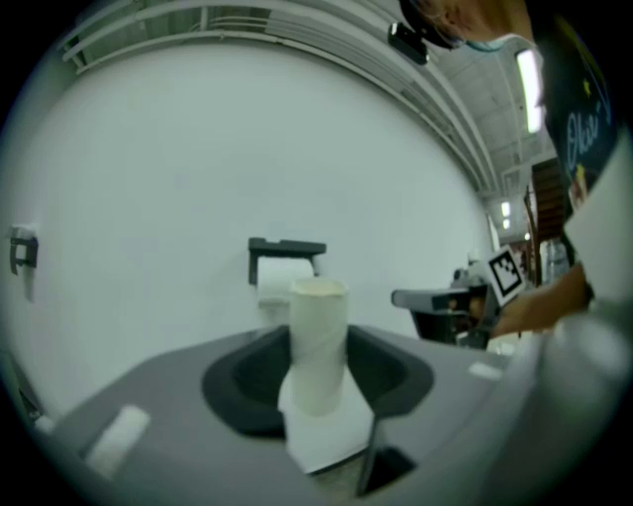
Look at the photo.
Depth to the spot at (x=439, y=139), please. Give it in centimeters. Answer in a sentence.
The spot at (x=439, y=139) sits 137.8 cm from the camera.
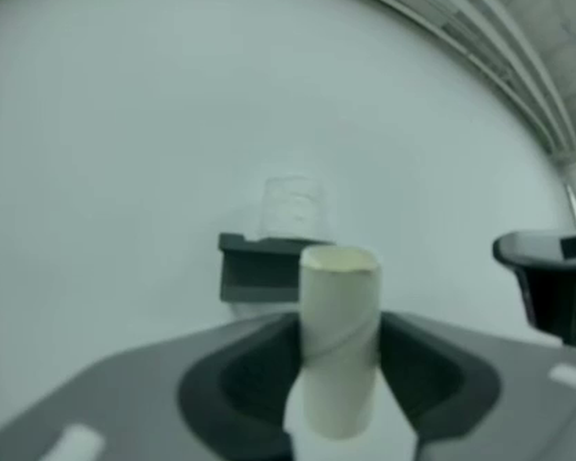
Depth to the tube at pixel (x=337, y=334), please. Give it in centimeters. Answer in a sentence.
The tube at pixel (x=337, y=334) sits 7.8 cm from the camera.
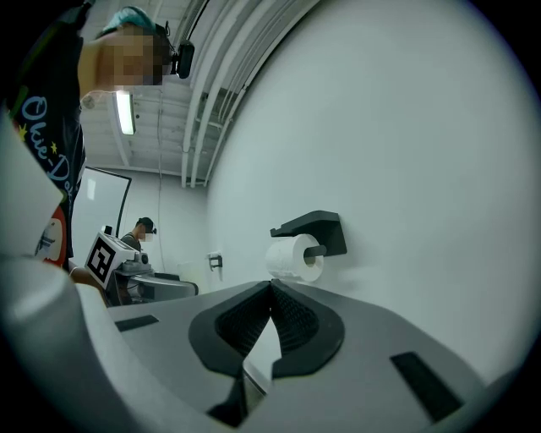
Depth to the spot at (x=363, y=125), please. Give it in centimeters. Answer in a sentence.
The spot at (x=363, y=125) sits 24.3 cm from the camera.
